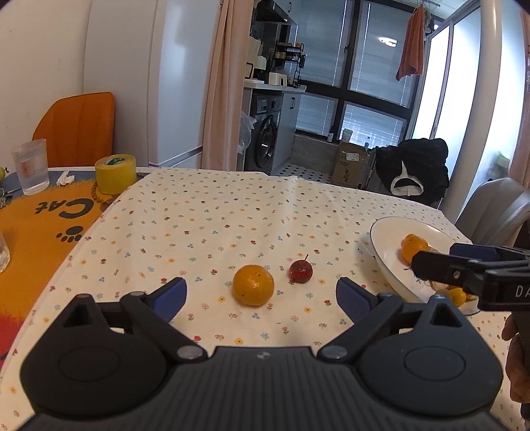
The small red fruit at (300, 270) width?
Just about 2.6cm.
The orange at (252, 286) width?
Just about 3.9cm.
Please give distance of the orange at (252, 286) from the small red fruit at (300, 270).
Around 6.7cm.
From the camera's point of view, which is nearer: the white plate or the orange at (252, 286)?
The orange is nearer the lens.
